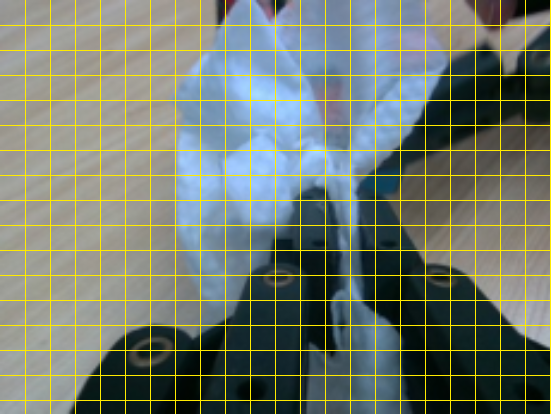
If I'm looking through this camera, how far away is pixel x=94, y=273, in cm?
16.1 cm
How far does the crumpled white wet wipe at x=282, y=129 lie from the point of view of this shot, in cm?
10.0 cm
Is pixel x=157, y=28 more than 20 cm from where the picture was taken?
yes
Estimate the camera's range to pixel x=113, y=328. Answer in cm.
14.8 cm
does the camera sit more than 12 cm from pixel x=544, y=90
no
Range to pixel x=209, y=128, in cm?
10.6 cm
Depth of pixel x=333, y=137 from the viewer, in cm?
9.9 cm
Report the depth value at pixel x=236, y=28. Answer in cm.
9.4 cm
